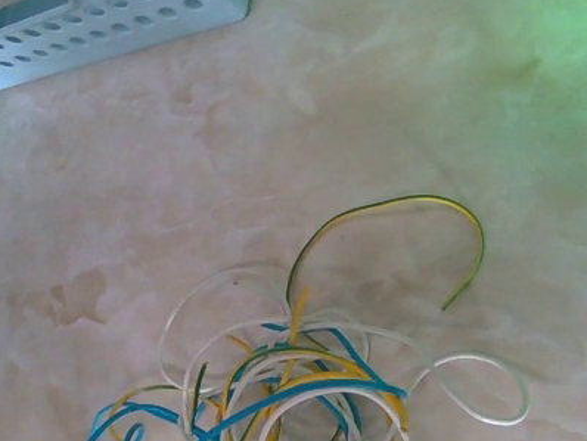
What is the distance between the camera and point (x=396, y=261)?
The camera is 20.3 cm from point (x=396, y=261).

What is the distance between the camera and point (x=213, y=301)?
The camera is 23.9 cm from point (x=213, y=301).

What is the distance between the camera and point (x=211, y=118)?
The camera is 26.7 cm from point (x=211, y=118).

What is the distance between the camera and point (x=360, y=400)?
The camera is 19.6 cm from point (x=360, y=400).

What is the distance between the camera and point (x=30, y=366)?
The camera is 28.7 cm from point (x=30, y=366).

